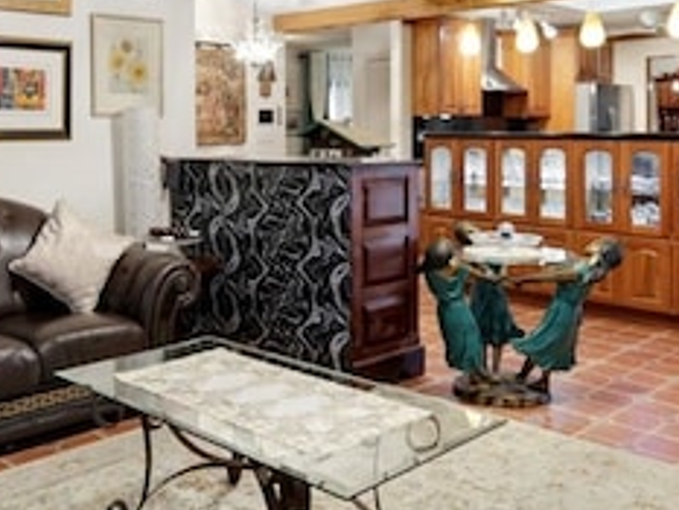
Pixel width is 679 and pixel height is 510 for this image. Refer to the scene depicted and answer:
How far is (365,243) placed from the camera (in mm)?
4192

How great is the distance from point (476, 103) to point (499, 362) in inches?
163

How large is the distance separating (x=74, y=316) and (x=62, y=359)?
351 mm

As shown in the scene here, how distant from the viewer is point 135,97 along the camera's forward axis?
475 cm

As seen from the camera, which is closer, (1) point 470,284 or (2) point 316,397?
(2) point 316,397

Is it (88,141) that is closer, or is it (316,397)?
(316,397)

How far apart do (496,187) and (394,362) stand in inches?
100

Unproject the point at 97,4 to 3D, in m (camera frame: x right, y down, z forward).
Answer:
(-1.39, -1.44, 4.51)

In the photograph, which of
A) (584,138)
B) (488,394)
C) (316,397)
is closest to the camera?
(316,397)

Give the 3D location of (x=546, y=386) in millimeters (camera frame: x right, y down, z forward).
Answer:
(994, 615, 4241)

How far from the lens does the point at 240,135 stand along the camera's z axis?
8.48 m

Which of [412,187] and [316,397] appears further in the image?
[412,187]

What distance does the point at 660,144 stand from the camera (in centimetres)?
560

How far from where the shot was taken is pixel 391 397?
263 cm

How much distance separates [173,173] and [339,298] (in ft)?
4.64

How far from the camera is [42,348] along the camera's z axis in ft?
10.8

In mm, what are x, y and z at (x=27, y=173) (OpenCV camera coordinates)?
(-1690, -450, 4329)

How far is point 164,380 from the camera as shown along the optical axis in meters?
2.70

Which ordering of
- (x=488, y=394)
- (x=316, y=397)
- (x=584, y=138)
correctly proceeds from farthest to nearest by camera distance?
(x=584, y=138)
(x=488, y=394)
(x=316, y=397)

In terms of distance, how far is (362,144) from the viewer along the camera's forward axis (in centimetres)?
518

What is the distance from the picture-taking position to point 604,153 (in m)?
5.89

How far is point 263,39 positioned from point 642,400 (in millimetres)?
4789

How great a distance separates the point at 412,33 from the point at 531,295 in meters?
2.93
